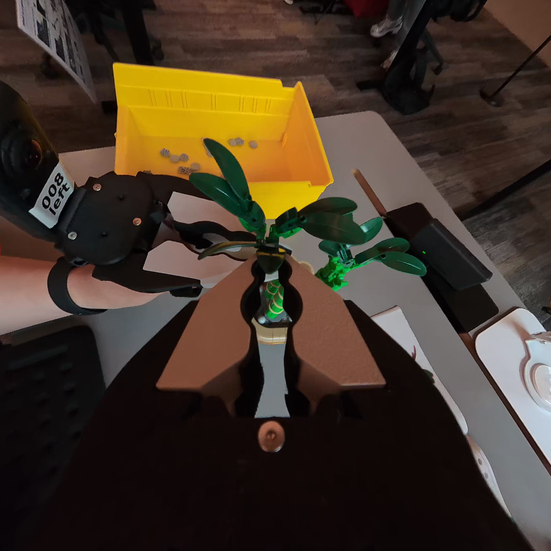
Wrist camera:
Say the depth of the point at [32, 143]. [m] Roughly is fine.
0.11 m

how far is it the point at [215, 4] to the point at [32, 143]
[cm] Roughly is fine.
282 cm

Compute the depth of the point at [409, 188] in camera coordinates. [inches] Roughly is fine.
20 in

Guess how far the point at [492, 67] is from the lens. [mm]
2487 mm

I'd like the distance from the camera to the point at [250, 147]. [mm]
449 mm

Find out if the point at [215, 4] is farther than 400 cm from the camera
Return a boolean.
false

